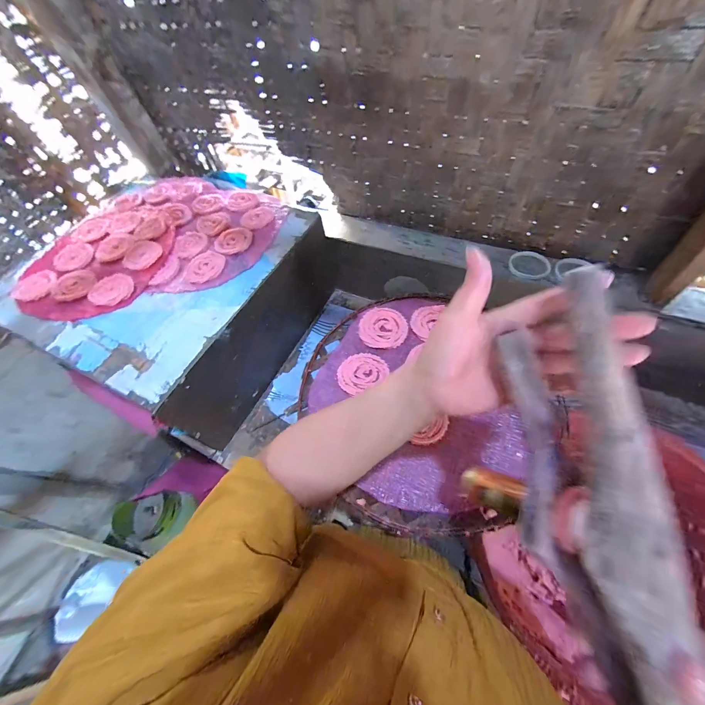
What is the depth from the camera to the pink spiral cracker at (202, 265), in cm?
62.2
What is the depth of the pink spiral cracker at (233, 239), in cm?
65.9
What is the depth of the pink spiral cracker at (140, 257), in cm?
64.5
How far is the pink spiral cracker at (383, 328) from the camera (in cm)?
52.9
